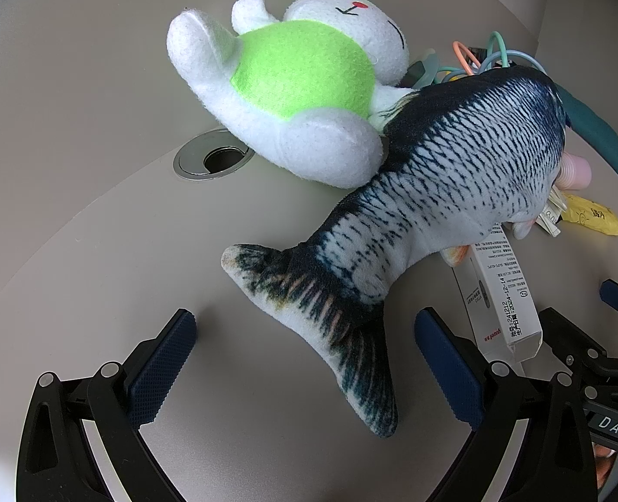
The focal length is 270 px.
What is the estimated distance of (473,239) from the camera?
0.108 m

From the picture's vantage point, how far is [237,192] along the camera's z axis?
0.162m

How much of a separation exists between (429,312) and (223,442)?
0.345 feet

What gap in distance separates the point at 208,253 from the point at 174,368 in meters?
0.067

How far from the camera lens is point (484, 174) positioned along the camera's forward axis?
96mm

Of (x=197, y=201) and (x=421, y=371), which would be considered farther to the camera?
(x=197, y=201)

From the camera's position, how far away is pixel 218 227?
0.148m

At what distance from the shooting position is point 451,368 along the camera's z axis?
0.264ft

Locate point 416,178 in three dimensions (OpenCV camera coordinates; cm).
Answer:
(4.5, -3.0, 10.3)

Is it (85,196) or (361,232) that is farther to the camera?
(85,196)

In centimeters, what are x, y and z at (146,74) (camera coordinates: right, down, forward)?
(-12.1, -13.1, 13.9)

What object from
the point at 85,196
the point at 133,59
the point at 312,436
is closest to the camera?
the point at 312,436

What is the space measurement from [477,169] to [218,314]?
13.6 cm

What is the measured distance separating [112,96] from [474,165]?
231 mm

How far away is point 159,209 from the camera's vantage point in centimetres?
15.6

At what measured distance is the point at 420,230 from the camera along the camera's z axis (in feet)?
0.352

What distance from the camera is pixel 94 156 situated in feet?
0.486

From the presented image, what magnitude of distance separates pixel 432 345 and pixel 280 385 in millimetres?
66

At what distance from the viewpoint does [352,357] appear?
0.095 meters

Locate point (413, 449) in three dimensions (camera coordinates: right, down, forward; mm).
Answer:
(47, 88, 87)

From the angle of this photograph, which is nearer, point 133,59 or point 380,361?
point 380,361

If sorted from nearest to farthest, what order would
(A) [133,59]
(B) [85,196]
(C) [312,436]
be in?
1. (C) [312,436]
2. (A) [133,59]
3. (B) [85,196]

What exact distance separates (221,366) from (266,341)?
24 millimetres
